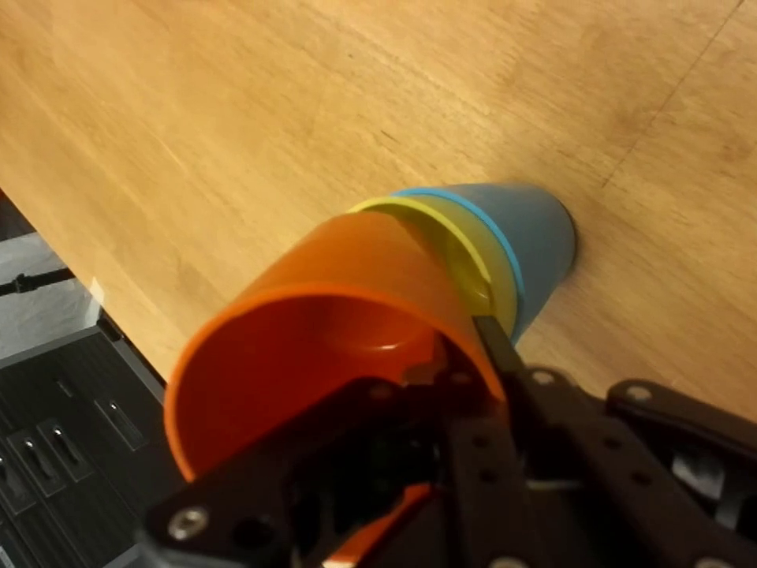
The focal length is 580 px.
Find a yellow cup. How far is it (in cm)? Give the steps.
Position in the image: (461, 241)
Opposite edges: (393, 196), (516, 300)
Span in the image = sqrt((516 - 393)**2 + (300 - 196)**2) = 161 px
True span ~ 5.5 cm
Depth = focal length * true span / span in the image = 580 * 5.5 / 161 = 19.8 cm
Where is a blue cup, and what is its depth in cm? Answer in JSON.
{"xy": [520, 211], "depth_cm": 22.4}
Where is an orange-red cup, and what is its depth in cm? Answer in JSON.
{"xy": [345, 314], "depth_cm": 20.6}
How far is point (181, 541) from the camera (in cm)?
8.1
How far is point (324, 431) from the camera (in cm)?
10.7
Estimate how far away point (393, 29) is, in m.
0.289
